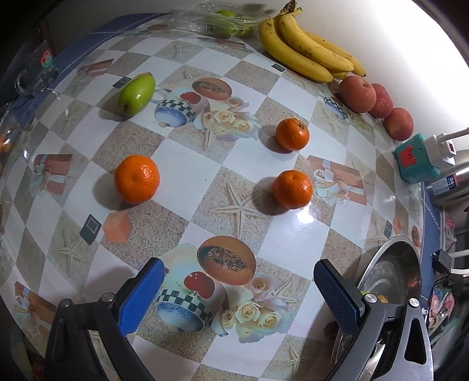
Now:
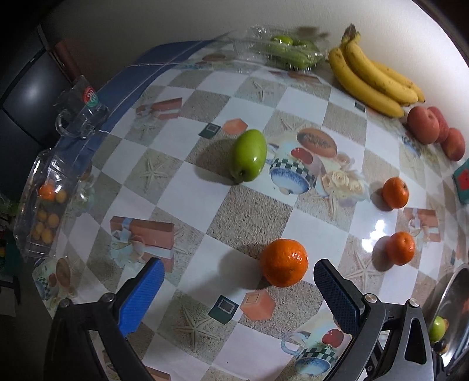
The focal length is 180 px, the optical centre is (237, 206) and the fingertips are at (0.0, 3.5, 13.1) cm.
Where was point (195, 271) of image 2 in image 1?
[76, 192]
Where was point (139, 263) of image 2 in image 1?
[44, 190]
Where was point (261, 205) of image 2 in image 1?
[138, 136]
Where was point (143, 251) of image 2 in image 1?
[48, 180]
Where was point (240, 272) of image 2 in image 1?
[108, 193]
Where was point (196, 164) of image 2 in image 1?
[102, 107]
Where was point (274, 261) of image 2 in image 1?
[120, 172]
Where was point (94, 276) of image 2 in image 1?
[16, 211]
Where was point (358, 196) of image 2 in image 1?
[241, 133]
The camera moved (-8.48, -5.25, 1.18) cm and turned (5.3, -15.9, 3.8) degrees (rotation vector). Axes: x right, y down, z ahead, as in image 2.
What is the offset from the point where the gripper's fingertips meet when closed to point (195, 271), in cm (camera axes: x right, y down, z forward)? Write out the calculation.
In image 1: (76, 192)
Lens distortion: too large to triangulate
Depth by eye ≈ 16.1 cm
Right of the camera ≈ -4.1 cm
Down from the camera ≈ 6.2 cm
Offset = (right, down, depth) − fingertips = (-4.1, 6.2, 16.1) − (0.0, 3.5, 13.1) = (-4.1, 2.7, 3.0) cm
Between the fingers? no
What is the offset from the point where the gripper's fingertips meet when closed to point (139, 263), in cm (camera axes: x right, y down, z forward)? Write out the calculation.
In image 1: (44, 190)
Lens distortion: too large to triangulate
Depth by eye ≈ 16.6 cm
Right of the camera ≈ -10.5 cm
Down from the camera ≈ 6.2 cm
Offset = (right, down, depth) − fingertips = (-10.5, 6.2, 16.6) − (0.0, 3.5, 13.1) = (-10.5, 2.7, 3.5) cm
Between the fingers? no
